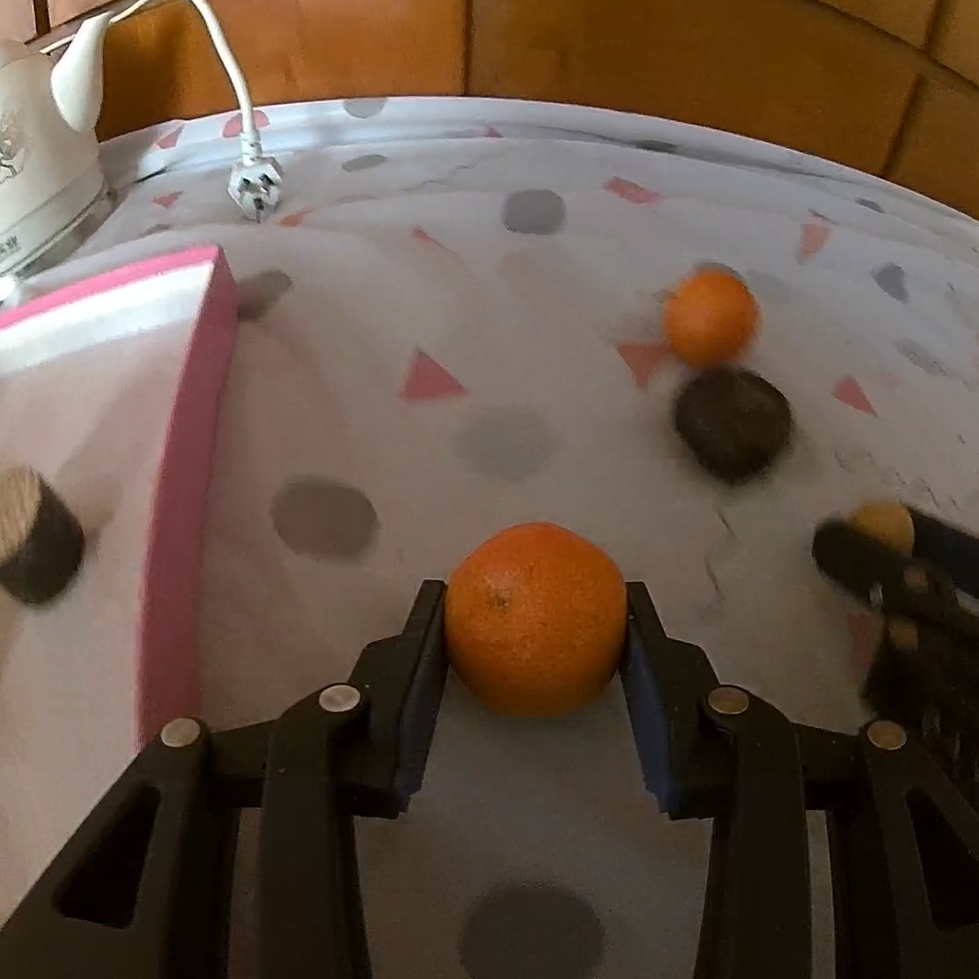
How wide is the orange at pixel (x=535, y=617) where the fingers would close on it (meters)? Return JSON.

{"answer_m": 0.036}

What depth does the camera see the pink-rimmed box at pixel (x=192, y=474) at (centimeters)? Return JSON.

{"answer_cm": 12.9}

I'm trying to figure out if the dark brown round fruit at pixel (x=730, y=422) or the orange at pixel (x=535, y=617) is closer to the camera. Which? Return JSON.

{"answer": "orange"}

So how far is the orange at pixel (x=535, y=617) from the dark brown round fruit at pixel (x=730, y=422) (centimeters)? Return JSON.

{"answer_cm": 9.7}

